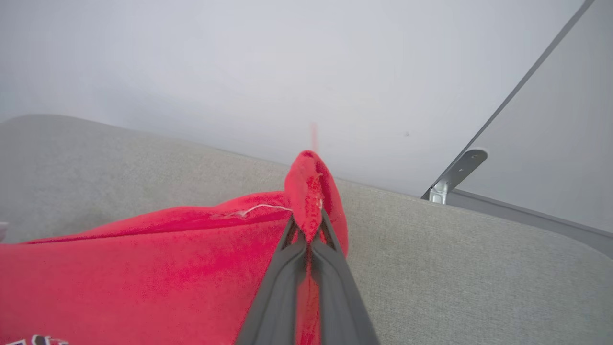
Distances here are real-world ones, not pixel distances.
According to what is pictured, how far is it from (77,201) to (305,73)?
35.8cm

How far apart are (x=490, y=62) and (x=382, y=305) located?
0.308 meters

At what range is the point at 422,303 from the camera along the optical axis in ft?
0.812

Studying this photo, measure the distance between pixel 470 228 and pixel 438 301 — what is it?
11.1cm

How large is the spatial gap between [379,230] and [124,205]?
1.076ft

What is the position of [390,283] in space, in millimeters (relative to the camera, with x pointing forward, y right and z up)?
(257, 93, -123)

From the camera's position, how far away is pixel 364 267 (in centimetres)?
26.6

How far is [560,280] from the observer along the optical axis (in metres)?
0.272

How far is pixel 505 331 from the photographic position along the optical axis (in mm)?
237

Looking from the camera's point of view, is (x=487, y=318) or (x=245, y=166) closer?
(x=487, y=318)

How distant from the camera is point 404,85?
328mm

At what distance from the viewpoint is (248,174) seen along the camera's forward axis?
342 mm

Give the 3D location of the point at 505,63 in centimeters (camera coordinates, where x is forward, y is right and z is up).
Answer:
(27.3, 24.0, 12.9)

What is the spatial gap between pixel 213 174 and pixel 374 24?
0.284m

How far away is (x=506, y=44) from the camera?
25.5 cm

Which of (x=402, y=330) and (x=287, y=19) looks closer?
(x=402, y=330)

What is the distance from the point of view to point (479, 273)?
270 millimetres

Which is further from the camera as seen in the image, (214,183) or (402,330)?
(214,183)

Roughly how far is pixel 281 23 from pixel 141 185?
0.286 metres

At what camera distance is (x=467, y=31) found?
0.834ft

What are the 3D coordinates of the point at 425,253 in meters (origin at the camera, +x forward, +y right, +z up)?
(0.279, 0.143, -0.098)
